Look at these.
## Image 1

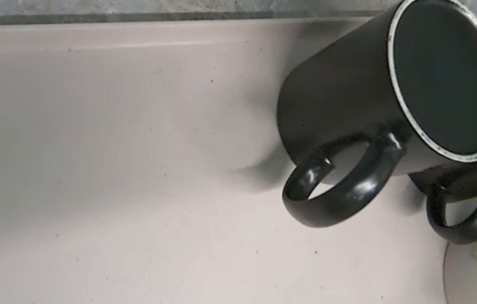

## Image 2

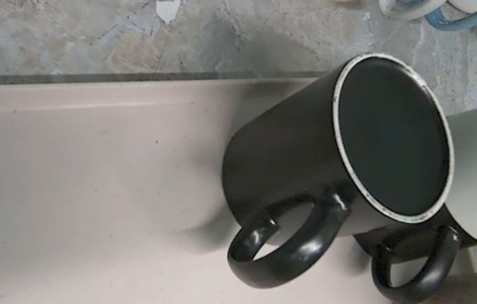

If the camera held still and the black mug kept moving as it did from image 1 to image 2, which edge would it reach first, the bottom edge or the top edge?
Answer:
the bottom edge
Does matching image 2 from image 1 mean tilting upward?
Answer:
yes
